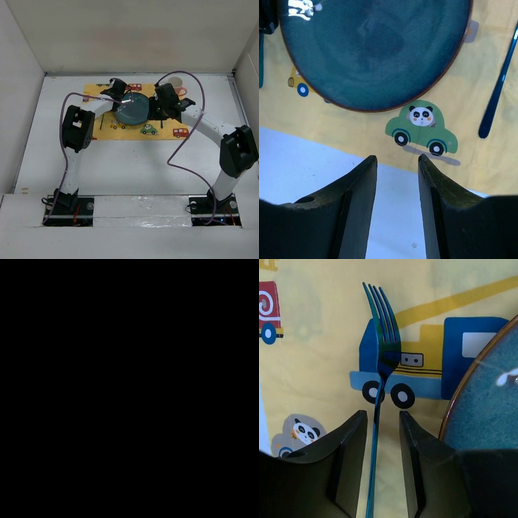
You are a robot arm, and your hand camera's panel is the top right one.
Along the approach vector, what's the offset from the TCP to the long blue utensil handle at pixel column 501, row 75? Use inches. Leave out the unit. 4.0
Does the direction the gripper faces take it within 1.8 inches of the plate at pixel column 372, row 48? yes
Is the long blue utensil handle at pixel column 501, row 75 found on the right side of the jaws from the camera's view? yes
